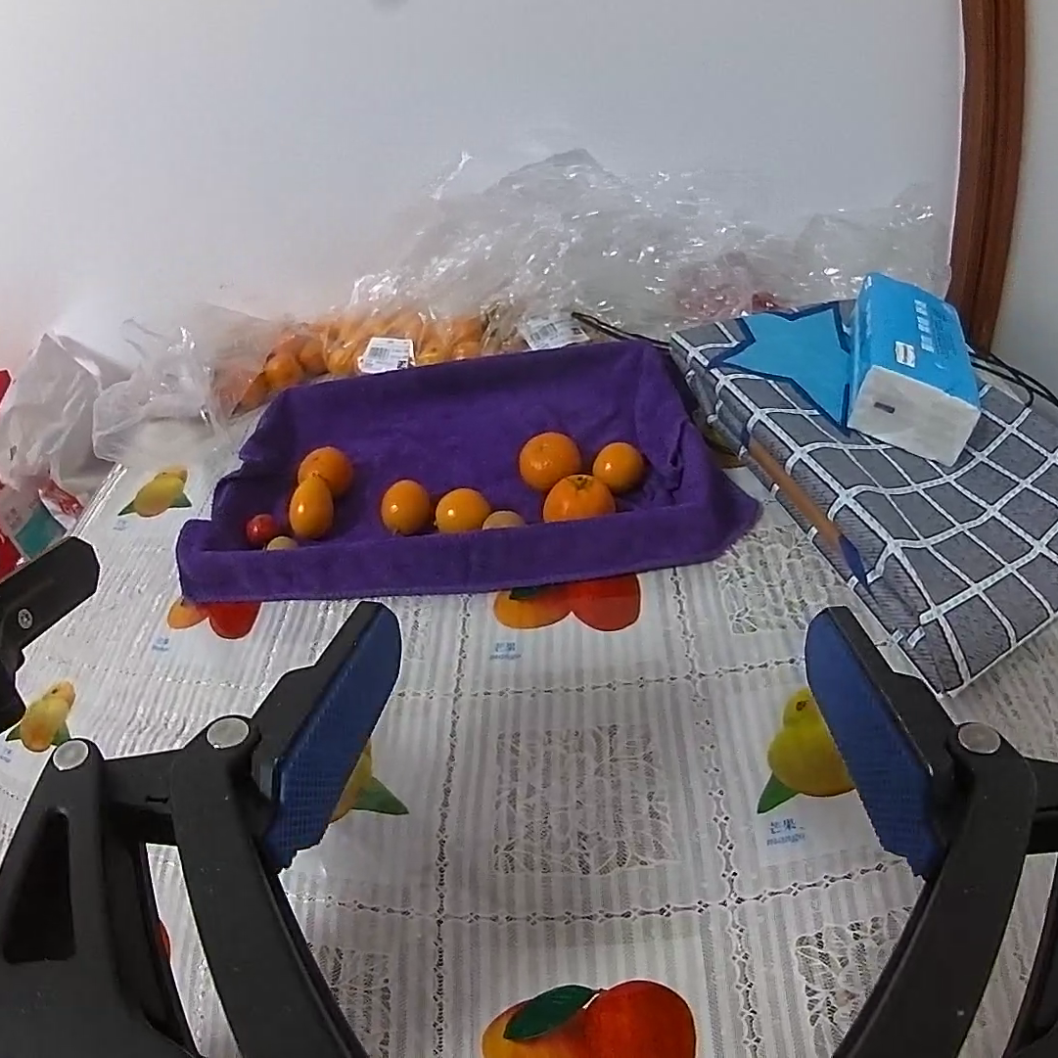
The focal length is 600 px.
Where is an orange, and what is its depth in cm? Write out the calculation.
Position in the image: (551, 454)
Opposite edges: (520, 475), (574, 444)
Apparent span = √((574 − 520)² + (475 − 444)²) = 62 px
Physical span ≈ 4.1 cm
Depth = focal length × physical span ÷ apparent span = 600 × 4.1 ÷ 62 = 39.7 cm
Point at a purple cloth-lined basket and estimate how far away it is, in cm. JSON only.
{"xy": [447, 428], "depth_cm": 47.5}
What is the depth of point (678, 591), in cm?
33.5
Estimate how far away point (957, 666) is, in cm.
24.3
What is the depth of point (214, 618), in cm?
33.0
